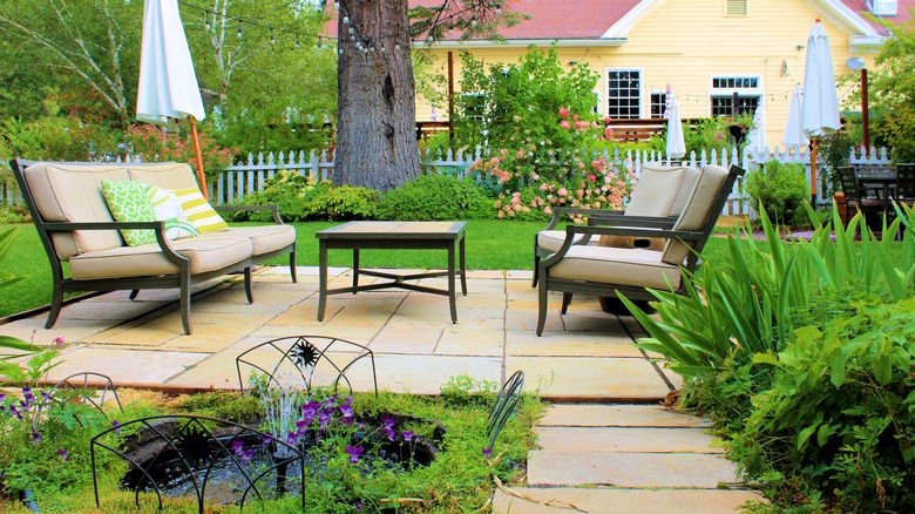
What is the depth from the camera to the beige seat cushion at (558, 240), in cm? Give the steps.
Edge pixels: (536, 236), (583, 236)
Physical size parallel to the image plane ~ 30.2 cm
Size in pixels = 583 - 536 = 47 px
Focal length ~ 740 px
Depth = focal length * physical size / size in pixels = 740 * 30.2 / 47 = 475.5 cm
